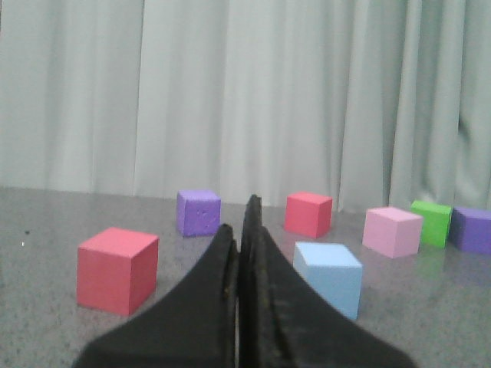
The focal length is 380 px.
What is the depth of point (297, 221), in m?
0.654
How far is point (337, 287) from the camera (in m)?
0.392
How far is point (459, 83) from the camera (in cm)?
78.3
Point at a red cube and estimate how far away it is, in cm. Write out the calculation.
Position in the image: (308, 216)
Edge pixels: (285, 212), (330, 217)
Size in pixels = sqrt((330 - 285)^2 + (217 - 212)^2) = 45 px
True size ≈ 8.1 cm
Distance from the camera = focal length * true size / size in pixels = 380 * 8.1 / 45 = 68.4 cm
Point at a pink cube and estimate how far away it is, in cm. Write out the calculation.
Position in the image: (116, 270)
Edge pixels: (113, 312), (119, 229)
Size in pixels = sqrt((119 - 113)^2 + (312 - 229)^2) = 83 px
True size ≈ 8.8 cm
Distance from the camera = focal length * true size / size in pixels = 380 * 8.8 / 83 = 40.3 cm
